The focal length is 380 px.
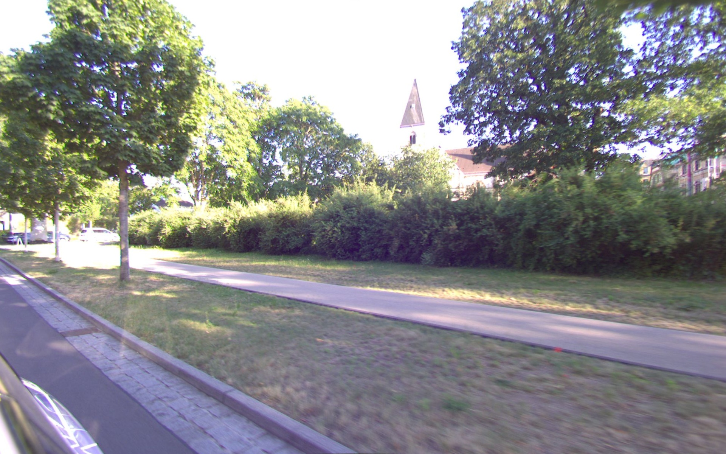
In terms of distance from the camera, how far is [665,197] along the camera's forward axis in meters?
6.94

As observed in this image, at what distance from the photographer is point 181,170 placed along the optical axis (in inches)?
382

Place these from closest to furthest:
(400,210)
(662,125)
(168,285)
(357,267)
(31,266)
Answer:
(168,285) < (357,267) < (400,210) < (31,266) < (662,125)

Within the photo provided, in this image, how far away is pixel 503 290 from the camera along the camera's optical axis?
292 inches

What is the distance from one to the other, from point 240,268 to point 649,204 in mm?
11370

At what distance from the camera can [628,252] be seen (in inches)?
319

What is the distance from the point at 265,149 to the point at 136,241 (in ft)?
97.8

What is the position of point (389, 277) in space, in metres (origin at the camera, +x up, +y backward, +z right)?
(-1.28, -9.56, 0.81)

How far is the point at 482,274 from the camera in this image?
29.0 feet

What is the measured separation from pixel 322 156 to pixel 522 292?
5750cm

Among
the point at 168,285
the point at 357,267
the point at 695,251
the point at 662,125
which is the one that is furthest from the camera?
the point at 662,125

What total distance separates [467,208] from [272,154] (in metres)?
49.3

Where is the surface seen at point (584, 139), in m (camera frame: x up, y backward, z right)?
(6.47, -29.22, 17.60)

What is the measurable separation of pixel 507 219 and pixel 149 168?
30.0 ft

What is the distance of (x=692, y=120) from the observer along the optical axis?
21.6 m

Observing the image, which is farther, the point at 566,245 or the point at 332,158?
the point at 332,158

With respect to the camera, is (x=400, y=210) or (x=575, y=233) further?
(x=400, y=210)

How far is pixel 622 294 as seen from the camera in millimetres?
6458

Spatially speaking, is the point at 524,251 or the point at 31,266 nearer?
the point at 524,251

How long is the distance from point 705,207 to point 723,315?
320 centimetres

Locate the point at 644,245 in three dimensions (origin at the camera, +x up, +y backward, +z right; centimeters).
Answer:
(-36, -704, 535)

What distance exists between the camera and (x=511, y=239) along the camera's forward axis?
9.40 meters

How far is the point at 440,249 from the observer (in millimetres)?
10054
